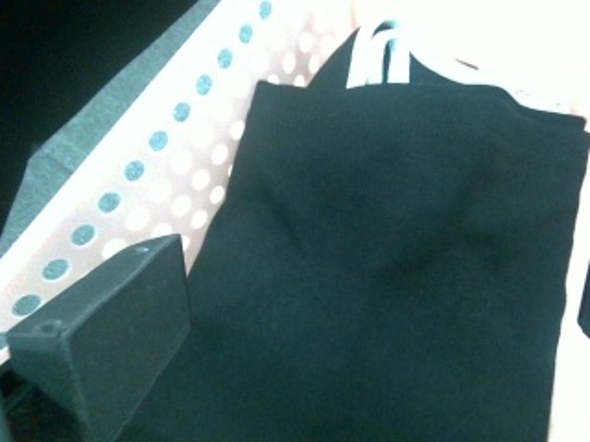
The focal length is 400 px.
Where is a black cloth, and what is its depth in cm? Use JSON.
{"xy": [375, 280], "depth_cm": 17.3}
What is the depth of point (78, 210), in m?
0.140
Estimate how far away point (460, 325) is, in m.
0.165
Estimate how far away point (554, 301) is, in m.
0.166
